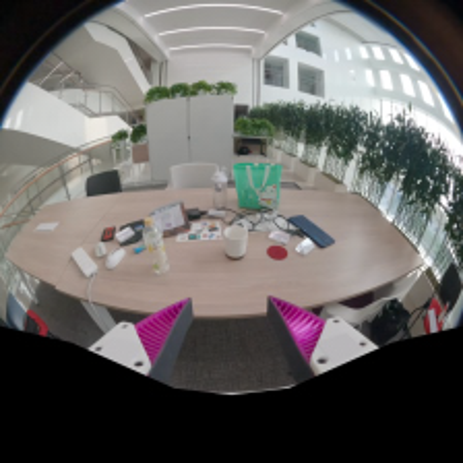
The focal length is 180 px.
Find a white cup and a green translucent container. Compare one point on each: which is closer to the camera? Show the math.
White cup: at (234, 249), depth: about 68.2 cm
Green translucent container: at (257, 187), depth: about 97.9 cm
Comparison: 68.2 < 97.9
Answer: white cup
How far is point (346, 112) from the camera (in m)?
2.11
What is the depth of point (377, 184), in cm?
201.0
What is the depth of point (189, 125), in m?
2.82
